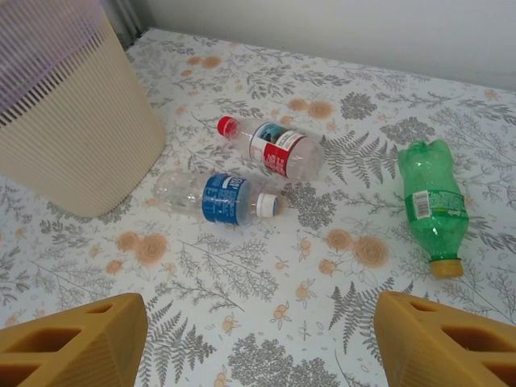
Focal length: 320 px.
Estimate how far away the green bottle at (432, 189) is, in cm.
36.9
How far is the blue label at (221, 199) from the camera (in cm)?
40.5
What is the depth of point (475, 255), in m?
0.365
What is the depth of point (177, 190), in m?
0.470
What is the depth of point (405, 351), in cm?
7.6
